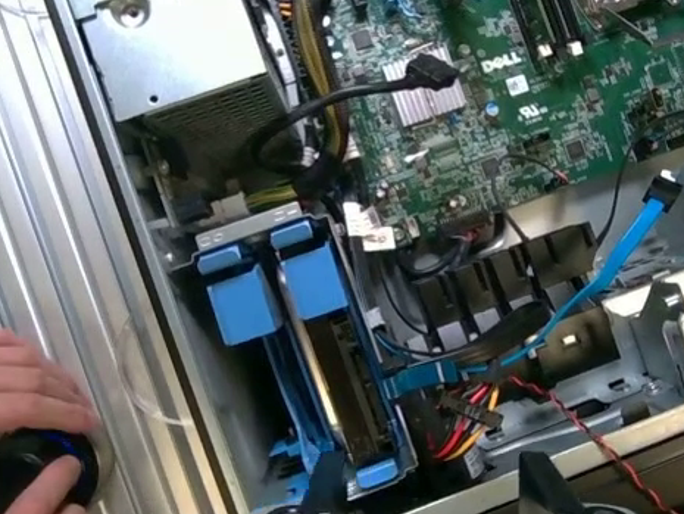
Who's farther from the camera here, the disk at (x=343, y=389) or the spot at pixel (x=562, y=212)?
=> spot at pixel (x=562, y=212)
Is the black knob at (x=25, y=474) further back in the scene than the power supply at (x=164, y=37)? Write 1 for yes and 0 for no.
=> 1
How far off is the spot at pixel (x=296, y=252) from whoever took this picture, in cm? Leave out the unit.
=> 24.7
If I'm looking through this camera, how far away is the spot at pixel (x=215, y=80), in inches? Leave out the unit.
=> 9.2
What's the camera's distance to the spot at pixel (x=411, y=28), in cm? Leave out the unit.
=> 37.8
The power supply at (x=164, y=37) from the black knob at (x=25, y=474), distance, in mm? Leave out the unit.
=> 271
